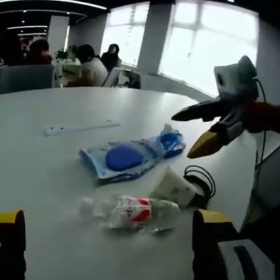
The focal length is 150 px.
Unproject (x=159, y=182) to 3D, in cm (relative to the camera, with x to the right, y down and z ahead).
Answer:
(4.3, 9.2, 31.4)

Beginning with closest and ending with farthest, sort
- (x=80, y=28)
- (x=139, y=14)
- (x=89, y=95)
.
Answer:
(x=89, y=95)
(x=139, y=14)
(x=80, y=28)

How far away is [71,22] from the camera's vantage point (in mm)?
4149

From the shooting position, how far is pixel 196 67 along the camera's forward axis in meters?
2.27

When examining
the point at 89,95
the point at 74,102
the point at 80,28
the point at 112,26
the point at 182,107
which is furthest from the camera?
the point at 80,28

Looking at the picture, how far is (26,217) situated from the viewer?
18.3 cm

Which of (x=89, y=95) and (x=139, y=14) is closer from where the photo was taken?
(x=89, y=95)

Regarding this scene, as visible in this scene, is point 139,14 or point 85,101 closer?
point 85,101

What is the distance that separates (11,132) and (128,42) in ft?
12.45

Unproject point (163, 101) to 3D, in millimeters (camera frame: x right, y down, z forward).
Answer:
(163, -261, 977)

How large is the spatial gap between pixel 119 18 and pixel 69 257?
4.75 meters

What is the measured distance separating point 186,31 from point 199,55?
0.56m

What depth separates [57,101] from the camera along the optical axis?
638mm

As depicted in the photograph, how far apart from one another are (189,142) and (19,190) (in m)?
0.56

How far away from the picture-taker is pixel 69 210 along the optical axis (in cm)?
23.0

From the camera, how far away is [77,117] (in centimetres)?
53.7

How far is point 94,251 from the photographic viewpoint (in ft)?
0.60

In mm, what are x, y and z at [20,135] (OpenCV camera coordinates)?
(-380, -16, 361)

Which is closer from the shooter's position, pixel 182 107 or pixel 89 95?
pixel 89 95

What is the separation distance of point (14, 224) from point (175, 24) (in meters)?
3.29

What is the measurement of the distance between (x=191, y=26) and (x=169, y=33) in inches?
20.96

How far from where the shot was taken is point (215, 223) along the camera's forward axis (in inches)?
2.91

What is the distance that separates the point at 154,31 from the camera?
255.6cm
